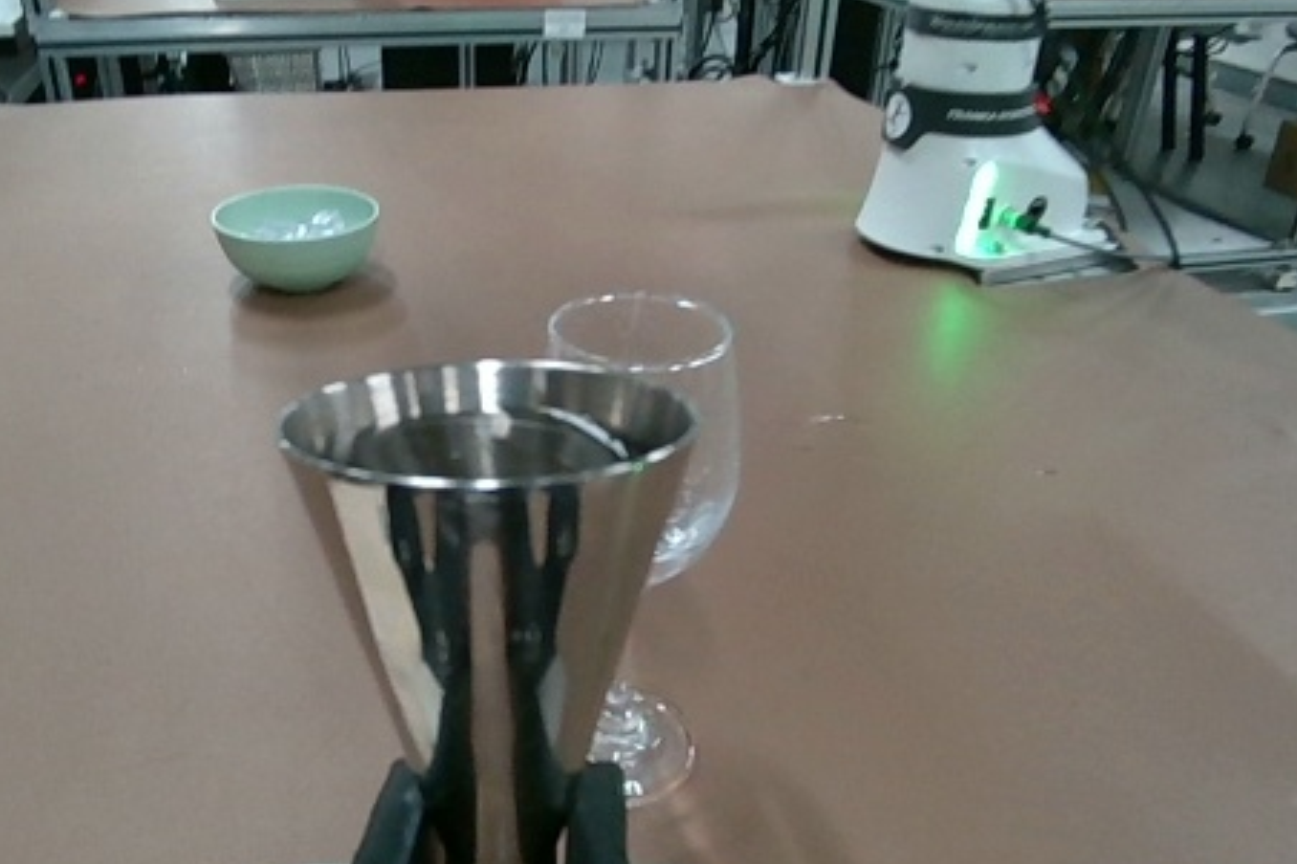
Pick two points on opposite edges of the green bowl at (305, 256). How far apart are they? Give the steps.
Real span ≈ 11.6 cm
Opposite edges: (219, 238), (371, 238)
Apparent span = 371 - 219 = 152 px
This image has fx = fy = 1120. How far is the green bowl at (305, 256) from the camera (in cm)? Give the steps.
Distance = focal length · real span / apparent span = 1120 · 11.6 / 152 = 85.5 cm
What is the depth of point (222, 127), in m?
1.330
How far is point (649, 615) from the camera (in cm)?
55.6
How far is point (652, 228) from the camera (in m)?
1.050
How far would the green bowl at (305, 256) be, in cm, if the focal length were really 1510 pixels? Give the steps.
Distance = focal length · real span / apparent span = 1510 · 11.6 / 152 = 115.2 cm
